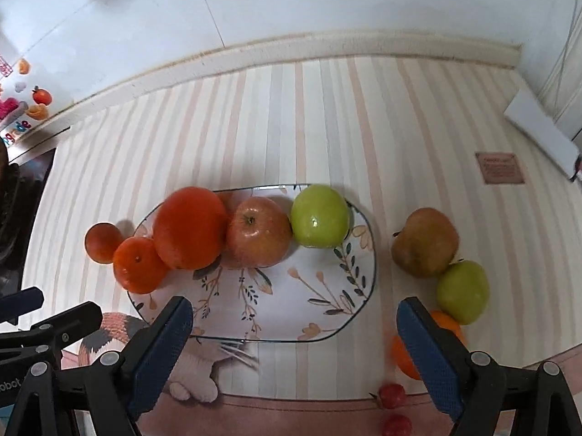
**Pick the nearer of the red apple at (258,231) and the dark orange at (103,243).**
The red apple.

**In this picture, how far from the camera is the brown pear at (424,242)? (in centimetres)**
Estimated at 22.1 centimetres.

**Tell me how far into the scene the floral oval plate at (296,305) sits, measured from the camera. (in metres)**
The camera is 0.265 metres from the floral oval plate at (296,305).

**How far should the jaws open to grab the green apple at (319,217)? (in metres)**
It measures about 0.054 metres.

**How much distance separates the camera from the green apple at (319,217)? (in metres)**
It's about 0.242 metres away.

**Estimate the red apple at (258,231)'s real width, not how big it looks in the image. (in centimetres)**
About 5.9 centimetres, judging by the image.

